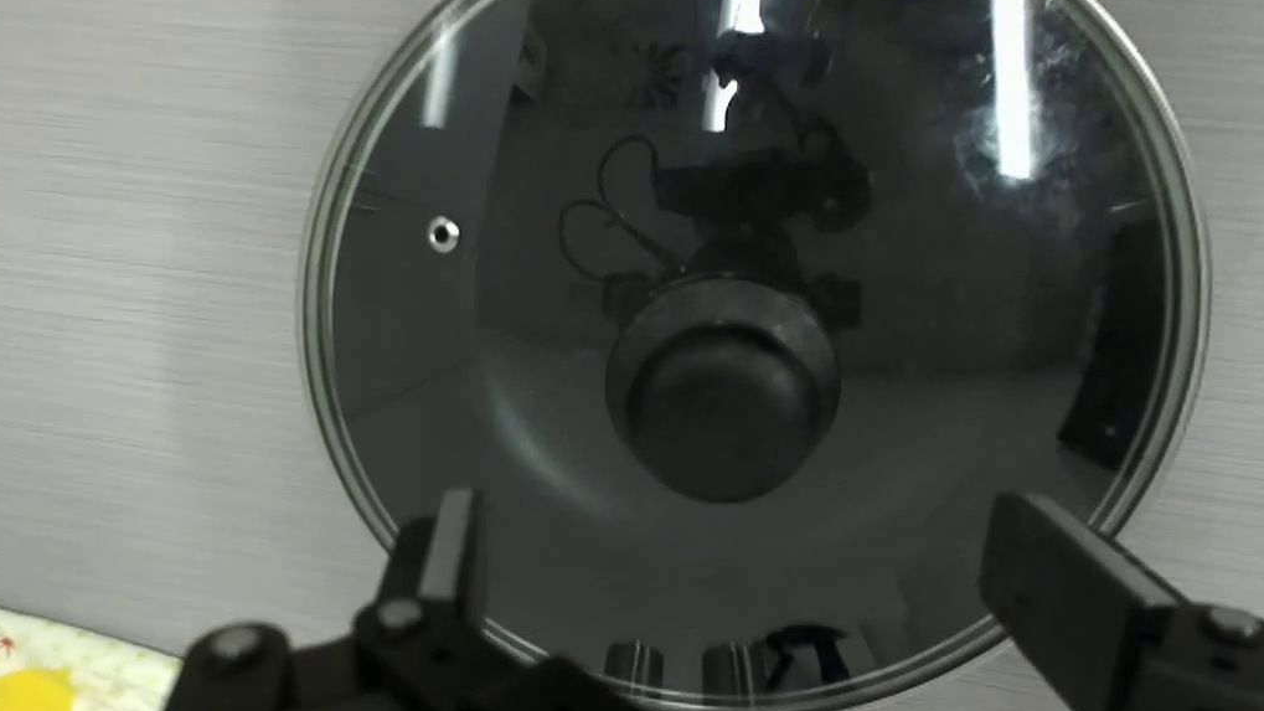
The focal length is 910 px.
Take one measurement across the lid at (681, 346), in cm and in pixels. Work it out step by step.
True span: about 25.0 cm
Opposite edges: (303, 346), (1201, 346)
Apparent span = 1201 - 303 = 898 px
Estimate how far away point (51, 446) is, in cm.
45.3
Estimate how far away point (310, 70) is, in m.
0.367
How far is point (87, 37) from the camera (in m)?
0.381
